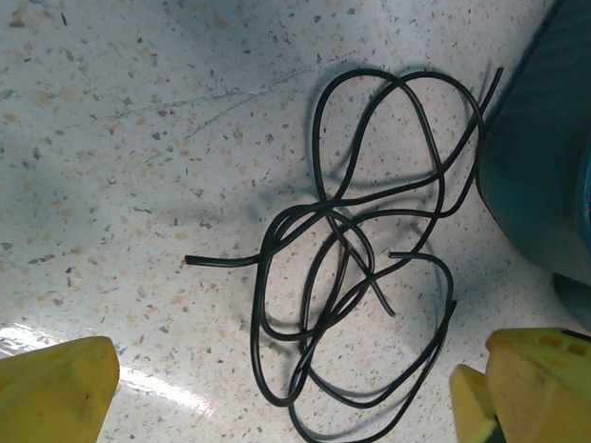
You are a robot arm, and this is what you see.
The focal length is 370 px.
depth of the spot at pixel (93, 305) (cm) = 13.0
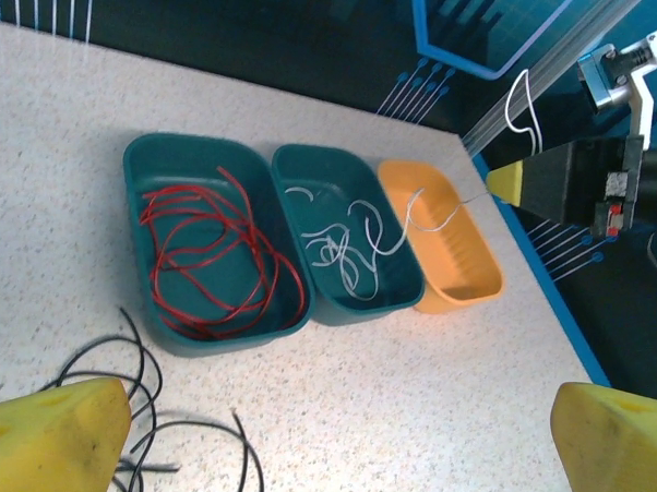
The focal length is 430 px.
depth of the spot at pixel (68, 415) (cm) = 7.5
